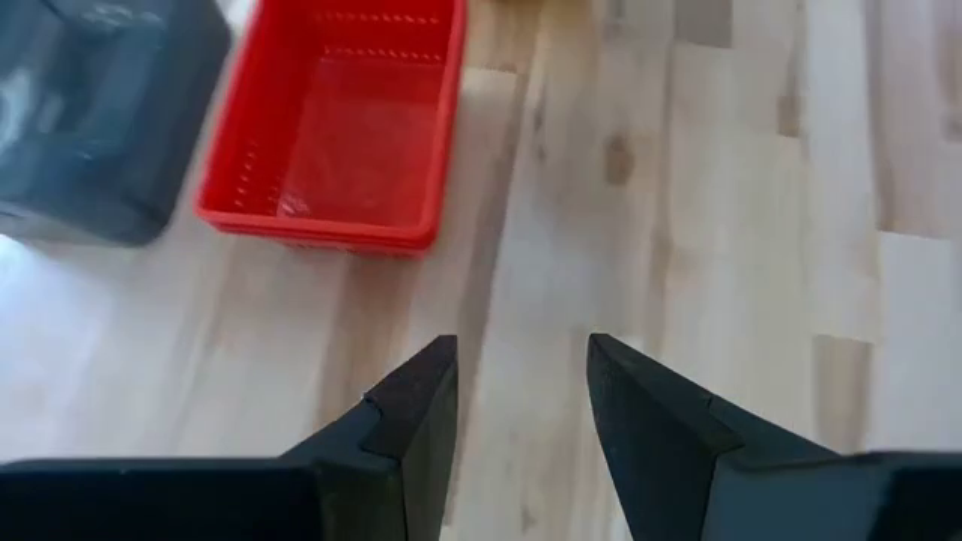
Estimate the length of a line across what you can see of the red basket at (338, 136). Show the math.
Real size ~ 11.4 cm
Edge pixels: (225, 99), (451, 132)
Apparent size = sqrt((451 - 225)**2 + (132 - 99)**2) = 228 px
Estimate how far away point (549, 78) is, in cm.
32.7
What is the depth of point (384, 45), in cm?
30.6
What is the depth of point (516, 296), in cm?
28.5
